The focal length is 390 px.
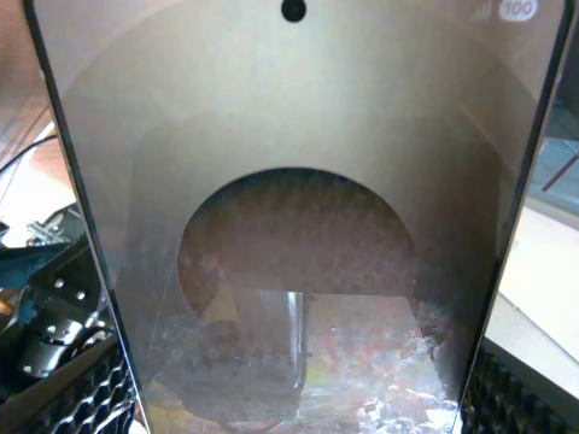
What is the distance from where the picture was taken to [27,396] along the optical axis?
0.214 ft

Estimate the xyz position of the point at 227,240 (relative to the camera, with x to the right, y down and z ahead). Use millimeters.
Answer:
(-13, 5, 85)

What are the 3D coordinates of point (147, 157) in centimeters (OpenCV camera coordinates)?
(-2.8, -1.2, 7.8)

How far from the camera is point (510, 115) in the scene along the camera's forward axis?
0.07 meters

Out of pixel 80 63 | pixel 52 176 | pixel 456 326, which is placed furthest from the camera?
pixel 52 176

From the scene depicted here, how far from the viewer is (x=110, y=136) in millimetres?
77

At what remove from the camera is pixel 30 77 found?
430 mm

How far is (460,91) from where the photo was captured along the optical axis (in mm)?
71

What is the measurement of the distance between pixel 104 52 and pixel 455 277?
84mm

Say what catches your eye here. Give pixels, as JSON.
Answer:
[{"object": "punch-hole lens", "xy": [293, 11]}]

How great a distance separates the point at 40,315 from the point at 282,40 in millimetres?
437

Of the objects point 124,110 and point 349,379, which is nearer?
point 124,110

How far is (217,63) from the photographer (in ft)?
0.23

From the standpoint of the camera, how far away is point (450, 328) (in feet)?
0.30

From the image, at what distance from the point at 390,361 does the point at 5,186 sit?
61.8cm

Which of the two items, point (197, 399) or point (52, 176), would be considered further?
point (52, 176)

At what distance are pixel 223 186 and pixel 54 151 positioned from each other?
63.2 centimetres

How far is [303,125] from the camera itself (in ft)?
0.24
